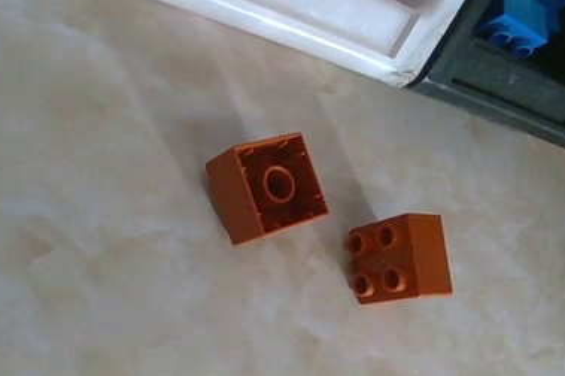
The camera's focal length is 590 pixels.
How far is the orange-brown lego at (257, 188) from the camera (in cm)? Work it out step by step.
Physical size ≈ 3.8 cm
Opposite edges: (213, 204), (313, 169)
Size in the image = sqrt((313 - 213)^2 + (204 - 169)^2) = 106 px
Depth = focal length * physical size / size in the image = 590 * 3.8 / 106 = 21.2 cm
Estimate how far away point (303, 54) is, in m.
0.253
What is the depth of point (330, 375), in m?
0.224
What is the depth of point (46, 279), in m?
0.178
